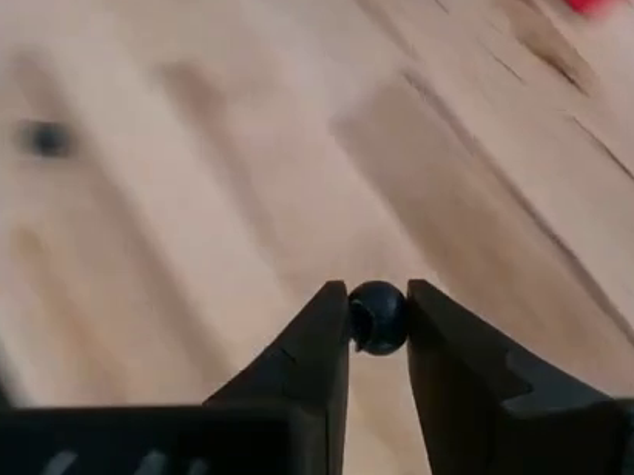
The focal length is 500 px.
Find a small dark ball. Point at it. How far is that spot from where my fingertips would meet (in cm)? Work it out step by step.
Where the fingertips would meet: pixel (384, 302), depth ≈ 10.9 cm
Small dark ball: pixel (378, 310), depth ≈ 10.3 cm
Ahead = object depth − fingertip depth = 10.3 − 10.9 = -0.6 cm
Right of the fingertips ≈ -0.2 cm
Down from the fingertips ≈ 0.1 cm
Distance = √(ahead² + right² + down²) = √((-0.6)² + (-0.2)² + 0.1²) = 0.6 cm
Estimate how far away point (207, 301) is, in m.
0.200
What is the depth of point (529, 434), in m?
0.050
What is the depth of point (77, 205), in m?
0.212
